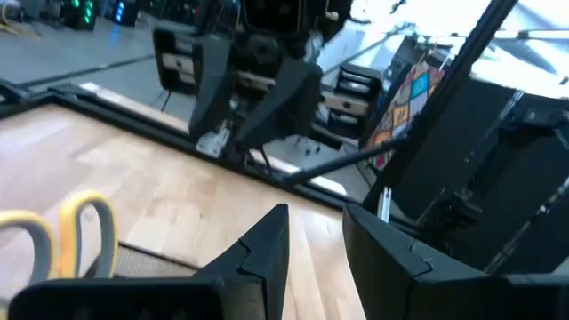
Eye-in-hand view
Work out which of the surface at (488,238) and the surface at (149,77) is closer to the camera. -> the surface at (488,238)
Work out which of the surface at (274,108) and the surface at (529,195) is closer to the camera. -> the surface at (274,108)
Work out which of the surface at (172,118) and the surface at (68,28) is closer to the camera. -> the surface at (172,118)
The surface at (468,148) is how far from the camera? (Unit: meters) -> 2.92 m
